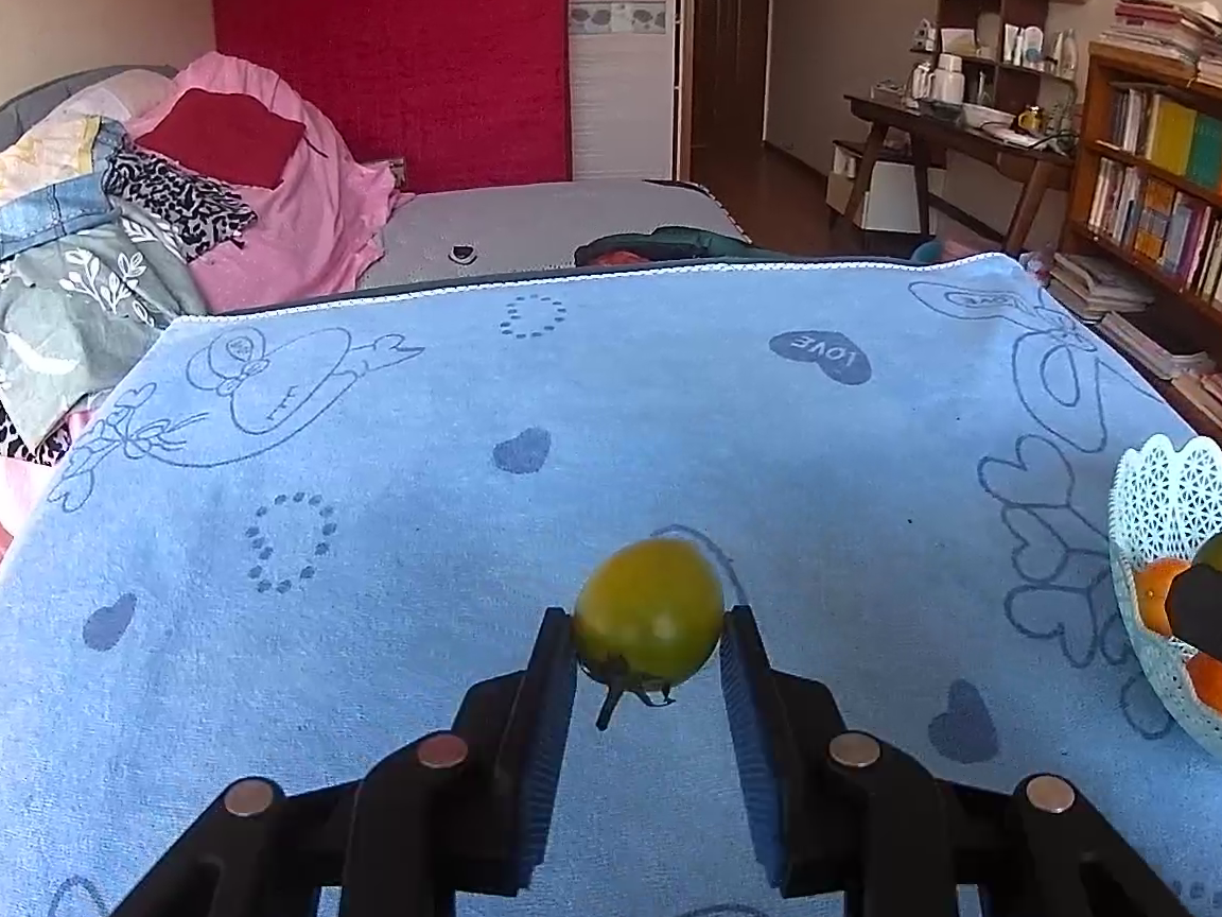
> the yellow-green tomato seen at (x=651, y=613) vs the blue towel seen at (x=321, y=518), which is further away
The blue towel.
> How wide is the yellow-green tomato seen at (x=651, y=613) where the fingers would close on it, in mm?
27 mm.
